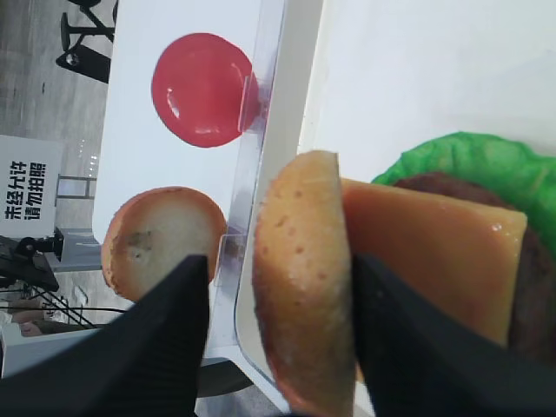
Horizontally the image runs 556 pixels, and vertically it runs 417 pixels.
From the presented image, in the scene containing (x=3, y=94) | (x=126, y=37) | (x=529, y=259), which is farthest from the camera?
(x=3, y=94)

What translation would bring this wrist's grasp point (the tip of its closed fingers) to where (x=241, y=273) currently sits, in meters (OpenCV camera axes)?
(-0.027, 0.031, 0.183)

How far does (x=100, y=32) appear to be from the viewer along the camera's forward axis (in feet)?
6.932

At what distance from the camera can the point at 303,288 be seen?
10.7cm

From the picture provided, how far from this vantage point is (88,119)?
4176 millimetres

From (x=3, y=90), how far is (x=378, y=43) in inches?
316.27

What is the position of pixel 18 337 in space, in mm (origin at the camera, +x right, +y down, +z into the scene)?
(-496, 270, 810)

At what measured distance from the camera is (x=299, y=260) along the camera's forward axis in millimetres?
109

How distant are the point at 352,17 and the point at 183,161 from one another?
244 millimetres

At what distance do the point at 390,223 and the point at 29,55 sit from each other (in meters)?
7.748

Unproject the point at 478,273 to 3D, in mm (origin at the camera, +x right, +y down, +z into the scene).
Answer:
(63, 25, 137)

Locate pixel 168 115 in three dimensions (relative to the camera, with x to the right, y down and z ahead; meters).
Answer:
(-0.077, -0.055, 0.290)

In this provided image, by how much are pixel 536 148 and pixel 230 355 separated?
0.782ft

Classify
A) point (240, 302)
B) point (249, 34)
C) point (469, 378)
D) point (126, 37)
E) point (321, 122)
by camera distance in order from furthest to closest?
point (126, 37), point (249, 34), point (240, 302), point (321, 122), point (469, 378)

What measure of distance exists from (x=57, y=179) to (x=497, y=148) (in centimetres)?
295.8

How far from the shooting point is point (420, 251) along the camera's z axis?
6.07 inches

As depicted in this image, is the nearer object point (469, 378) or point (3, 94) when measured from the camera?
point (469, 378)

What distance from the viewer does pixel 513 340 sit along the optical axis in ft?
0.426

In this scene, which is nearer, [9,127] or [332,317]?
[332,317]

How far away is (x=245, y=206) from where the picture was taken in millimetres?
302

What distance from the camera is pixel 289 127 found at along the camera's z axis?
0.287 m

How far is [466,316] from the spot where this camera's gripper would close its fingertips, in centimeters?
6.5

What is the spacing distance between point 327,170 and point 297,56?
17.6cm

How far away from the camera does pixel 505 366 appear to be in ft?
0.215

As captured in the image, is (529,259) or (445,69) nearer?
(529,259)

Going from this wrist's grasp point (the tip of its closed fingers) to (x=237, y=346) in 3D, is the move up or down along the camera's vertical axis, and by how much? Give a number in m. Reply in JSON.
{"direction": "down", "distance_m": 0.084}

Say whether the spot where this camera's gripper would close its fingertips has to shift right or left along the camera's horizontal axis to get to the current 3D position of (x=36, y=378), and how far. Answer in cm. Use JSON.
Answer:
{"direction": "left", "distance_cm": 3.5}
